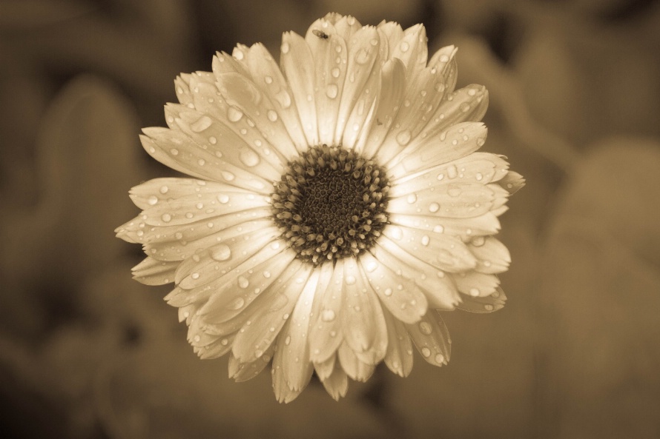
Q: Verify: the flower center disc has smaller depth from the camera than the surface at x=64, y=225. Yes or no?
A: yes
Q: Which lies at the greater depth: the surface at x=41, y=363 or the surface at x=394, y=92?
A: the surface at x=41, y=363
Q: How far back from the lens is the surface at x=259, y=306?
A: 116 mm
